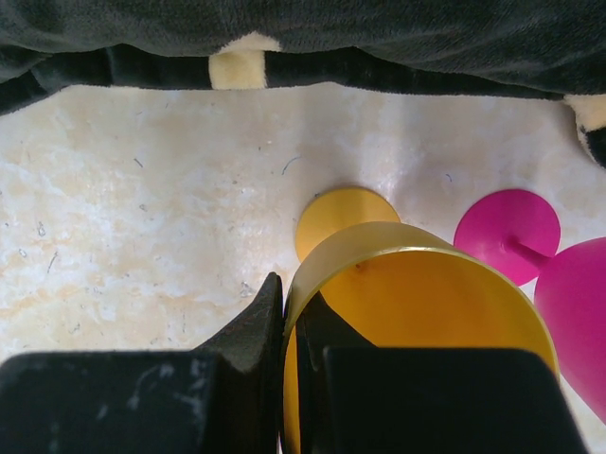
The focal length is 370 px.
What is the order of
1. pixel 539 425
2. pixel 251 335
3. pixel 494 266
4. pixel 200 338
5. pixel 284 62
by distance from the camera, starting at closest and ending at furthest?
pixel 539 425 → pixel 251 335 → pixel 284 62 → pixel 494 266 → pixel 200 338

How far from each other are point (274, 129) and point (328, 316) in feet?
0.568

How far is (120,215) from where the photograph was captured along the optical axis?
262mm

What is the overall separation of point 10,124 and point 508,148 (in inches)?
13.14

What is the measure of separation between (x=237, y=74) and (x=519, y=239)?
220 mm

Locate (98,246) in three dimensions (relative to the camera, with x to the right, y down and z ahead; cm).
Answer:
(-15.0, 1.2, 26.9)

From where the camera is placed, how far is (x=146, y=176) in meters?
0.254

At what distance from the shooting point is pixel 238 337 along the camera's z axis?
3.29 inches

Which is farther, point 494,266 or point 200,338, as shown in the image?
point 200,338

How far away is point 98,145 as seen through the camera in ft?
0.816

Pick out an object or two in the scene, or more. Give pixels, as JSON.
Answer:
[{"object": "pink wine glass", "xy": [507, 232]}]

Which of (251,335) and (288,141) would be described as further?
(288,141)

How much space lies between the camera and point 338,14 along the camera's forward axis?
4.83 inches

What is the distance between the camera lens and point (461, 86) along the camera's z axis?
0.228 m

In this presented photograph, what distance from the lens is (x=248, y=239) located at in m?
0.266

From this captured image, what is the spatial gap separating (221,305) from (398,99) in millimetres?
192

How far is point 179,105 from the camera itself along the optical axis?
241 mm

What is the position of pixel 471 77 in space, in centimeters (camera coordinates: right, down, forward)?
(10.1, -9.2, 22.2)
